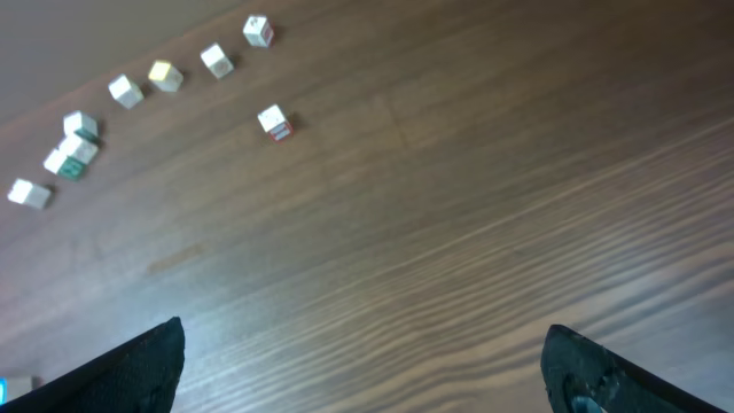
the red-faced cube at (273,121) side-to-side offset from the gripper axis (cm; positive means left): 12
the red-faced cube at (273,121) axial distance ahead of gripper (cm): 40
